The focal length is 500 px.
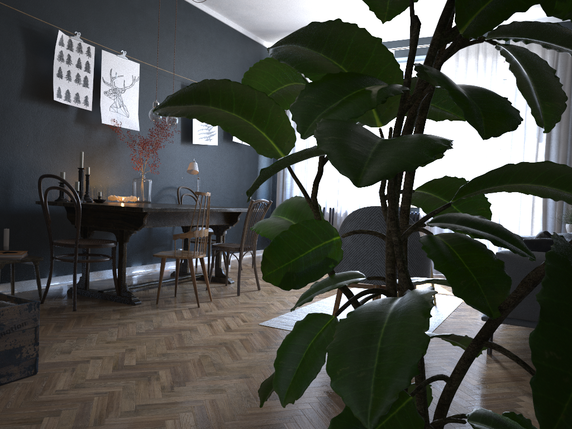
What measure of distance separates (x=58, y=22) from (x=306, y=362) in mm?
4336

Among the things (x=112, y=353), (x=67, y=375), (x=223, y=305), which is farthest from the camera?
(x=223, y=305)

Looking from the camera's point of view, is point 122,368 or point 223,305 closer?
point 122,368

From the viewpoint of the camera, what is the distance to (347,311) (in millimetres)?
3726

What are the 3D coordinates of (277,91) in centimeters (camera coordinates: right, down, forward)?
(-2, -29, 109)

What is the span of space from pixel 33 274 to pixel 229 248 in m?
1.60

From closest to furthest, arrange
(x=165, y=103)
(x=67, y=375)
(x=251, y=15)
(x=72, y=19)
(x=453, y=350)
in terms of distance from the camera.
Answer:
(x=165, y=103) → (x=67, y=375) → (x=453, y=350) → (x=72, y=19) → (x=251, y=15)

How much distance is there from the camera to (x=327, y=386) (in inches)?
86.6

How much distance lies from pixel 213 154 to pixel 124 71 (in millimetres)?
1666

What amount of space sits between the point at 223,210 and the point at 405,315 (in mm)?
3731

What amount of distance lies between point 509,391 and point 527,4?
2040 mm

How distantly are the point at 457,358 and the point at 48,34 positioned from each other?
3.88m

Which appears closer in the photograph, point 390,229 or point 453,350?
point 390,229

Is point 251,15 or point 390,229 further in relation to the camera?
point 251,15

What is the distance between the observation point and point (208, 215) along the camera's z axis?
3.78 meters

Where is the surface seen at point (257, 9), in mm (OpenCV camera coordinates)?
(-326, -2459, 5728)

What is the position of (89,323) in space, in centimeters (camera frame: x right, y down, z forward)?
(-121, 63, 306)

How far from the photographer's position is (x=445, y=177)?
0.83 metres

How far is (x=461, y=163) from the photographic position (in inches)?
230

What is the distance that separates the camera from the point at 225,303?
3.84 metres

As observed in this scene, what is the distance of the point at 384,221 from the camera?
2.80 m

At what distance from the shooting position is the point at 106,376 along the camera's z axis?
220cm

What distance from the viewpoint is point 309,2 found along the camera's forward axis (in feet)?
17.9
